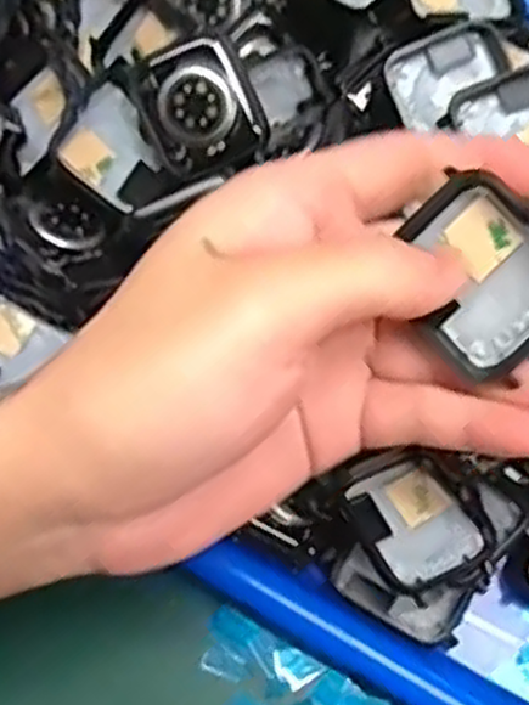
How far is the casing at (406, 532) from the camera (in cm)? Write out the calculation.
Opposite edges: (374, 471), (450, 578)
True span: about 3.9 cm
Span in pixels = sqrt((450 - 374)^2 + (578 - 471)^2) = 131 px
Focal length: about 920 px
Distance = focal length * true span / span in pixels = 920 * 3.9 / 131 = 27.4 cm
